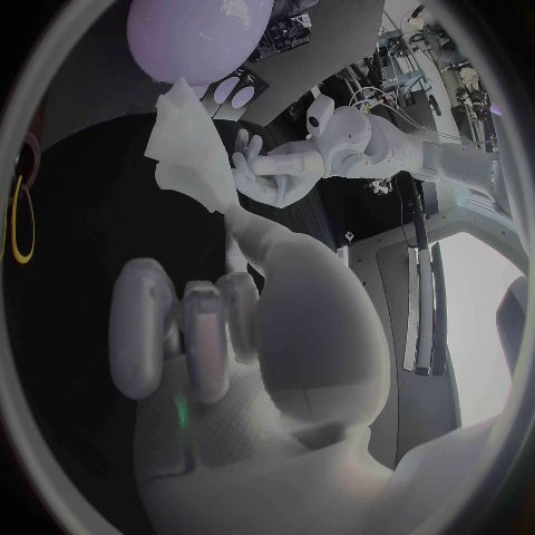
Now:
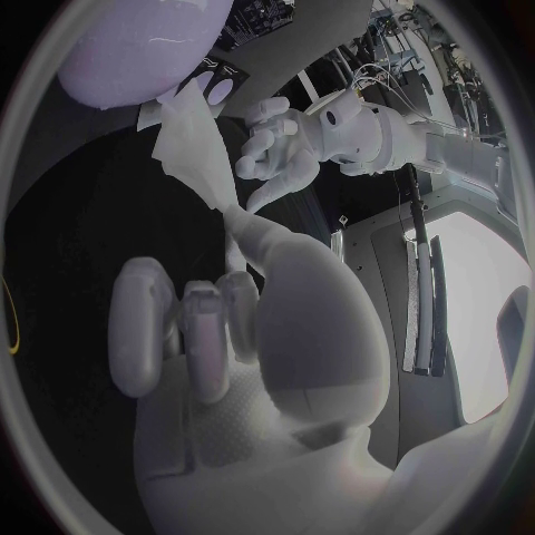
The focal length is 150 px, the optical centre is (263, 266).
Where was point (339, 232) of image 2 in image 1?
[345, 248]
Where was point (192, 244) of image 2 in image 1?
[205, 235]
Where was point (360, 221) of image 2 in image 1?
[366, 238]
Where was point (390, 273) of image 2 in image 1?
[394, 290]
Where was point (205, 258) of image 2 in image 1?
[216, 250]
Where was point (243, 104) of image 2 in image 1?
[261, 111]
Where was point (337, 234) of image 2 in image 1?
[342, 250]
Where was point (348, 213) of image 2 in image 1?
[354, 230]
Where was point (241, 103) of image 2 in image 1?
[259, 109]
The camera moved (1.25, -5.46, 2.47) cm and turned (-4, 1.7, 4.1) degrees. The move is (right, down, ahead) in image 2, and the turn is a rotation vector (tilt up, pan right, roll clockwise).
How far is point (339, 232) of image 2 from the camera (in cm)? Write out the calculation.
Same point in image 1: (345, 248)
Lens distortion: too large to triangulate
Estimated depth ≈ 293.2 cm
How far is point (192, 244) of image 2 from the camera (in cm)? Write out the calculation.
Same point in image 1: (205, 235)
Lens distortion: too large to triangulate
Estimated depth ≈ 53.4 cm
